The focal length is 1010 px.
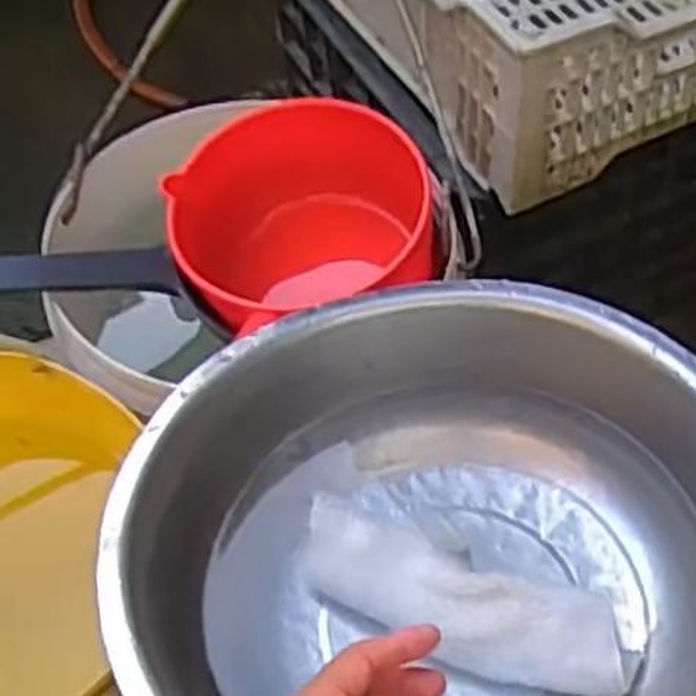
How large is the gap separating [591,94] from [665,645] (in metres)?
0.483

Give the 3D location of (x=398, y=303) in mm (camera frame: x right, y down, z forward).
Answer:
(32, -26, 625)

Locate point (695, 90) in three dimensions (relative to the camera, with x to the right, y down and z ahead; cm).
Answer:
(30.9, -22.7, 90.4)

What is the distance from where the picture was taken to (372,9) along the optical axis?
3.310 ft

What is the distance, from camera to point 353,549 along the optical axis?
1.945 feet

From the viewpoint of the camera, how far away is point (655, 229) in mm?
1064

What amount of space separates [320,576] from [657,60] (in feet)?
1.758

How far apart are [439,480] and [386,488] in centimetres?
3.5

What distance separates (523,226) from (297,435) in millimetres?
478

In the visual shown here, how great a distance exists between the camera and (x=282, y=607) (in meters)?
0.602

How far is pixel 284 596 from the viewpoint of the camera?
606 millimetres

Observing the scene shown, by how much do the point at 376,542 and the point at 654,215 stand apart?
61.2 centimetres

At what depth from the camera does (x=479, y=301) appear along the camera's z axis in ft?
2.031

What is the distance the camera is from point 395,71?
985 millimetres

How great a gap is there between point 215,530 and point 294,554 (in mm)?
52

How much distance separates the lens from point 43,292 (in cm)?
79.5

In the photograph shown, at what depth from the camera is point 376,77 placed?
1.005m

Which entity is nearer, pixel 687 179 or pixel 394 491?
pixel 394 491

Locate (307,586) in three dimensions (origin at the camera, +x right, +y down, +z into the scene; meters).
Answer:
(-0.025, 0.147, 0.614)
